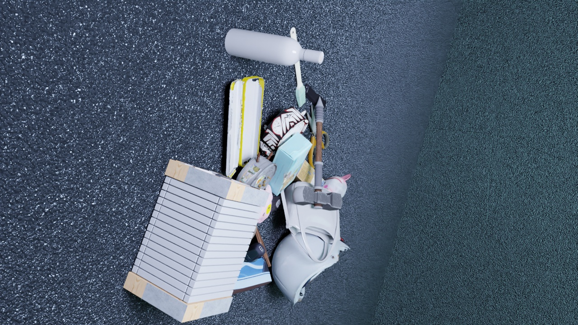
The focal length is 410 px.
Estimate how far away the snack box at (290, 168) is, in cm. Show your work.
Edge pixels: (302, 134), (272, 192)
Actual size across the view ≈ 16.3 cm
Size in pixels = √((302 - 272)² + (192 - 134)²) = 65 px
Distance = focal length × actual size / size in pixels = 410 × 16.3 / 65 = 102.8 cm
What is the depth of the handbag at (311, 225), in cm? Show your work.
Edge pixels: (284, 189), (333, 248)
Actual size across the view ≈ 21.0 cm
Size in pixels = √((333 - 284)² + (248 - 189)²) = 77 px
Distance = focal length × actual size / size in pixels = 410 × 21.0 / 77 = 111.8 cm
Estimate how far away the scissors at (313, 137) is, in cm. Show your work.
Edge pixels: (313, 105), (312, 168)
Actual size across the view ≈ 19.0 cm
Size in pixels = √((313 - 312)² + (168 - 105)²) = 63 px
Distance = focal length × actual size / size in pixels = 410 × 19.0 / 63 = 123.7 cm
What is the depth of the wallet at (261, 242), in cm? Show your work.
Edge pixels: (255, 228), (270, 266)
Actual size across the view ≈ 10.7 cm
Size in pixels = √((270 - 255)² + (266 - 228)²) = 41 px
Distance = focal length × actual size / size in pixels = 410 × 10.7 / 41 = 107.0 cm
